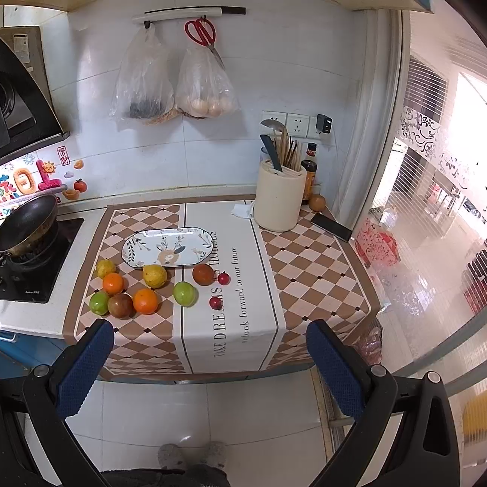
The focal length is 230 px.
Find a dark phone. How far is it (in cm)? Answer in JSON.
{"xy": [320, 220], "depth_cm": 76.8}
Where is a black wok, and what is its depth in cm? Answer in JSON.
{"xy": [29, 222], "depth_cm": 70.9}
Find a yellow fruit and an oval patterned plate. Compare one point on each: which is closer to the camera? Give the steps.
Yellow fruit: pixel (154, 274), depth ~ 57.4 cm
Oval patterned plate: pixel (168, 247), depth ~ 69.6 cm
Comparison: 57.4 < 69.6
Answer: yellow fruit
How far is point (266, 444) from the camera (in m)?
0.847
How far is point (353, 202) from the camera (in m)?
0.755
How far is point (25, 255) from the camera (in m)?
0.606
